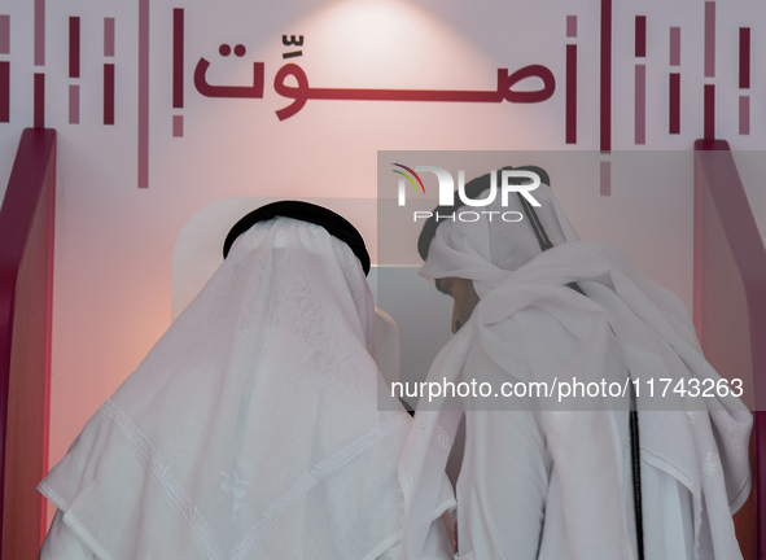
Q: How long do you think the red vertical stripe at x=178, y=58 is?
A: roughly 0.17 meters
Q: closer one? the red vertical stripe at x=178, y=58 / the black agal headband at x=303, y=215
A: the black agal headband
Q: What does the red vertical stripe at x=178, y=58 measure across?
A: roughly 0.02 meters
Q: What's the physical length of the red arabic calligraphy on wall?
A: roughly 0.61 meters
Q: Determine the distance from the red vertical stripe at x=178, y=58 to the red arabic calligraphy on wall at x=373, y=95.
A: roughly 0.34 meters
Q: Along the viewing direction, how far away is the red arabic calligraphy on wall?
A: roughly 1.85 meters
